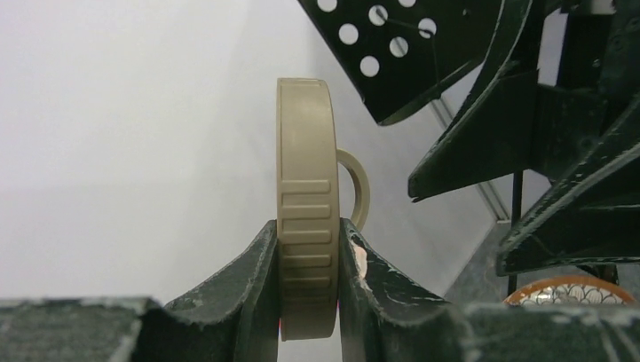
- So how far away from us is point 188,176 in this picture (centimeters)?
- That's 62 cm.
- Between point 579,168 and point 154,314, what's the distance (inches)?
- Roughly 6 in.
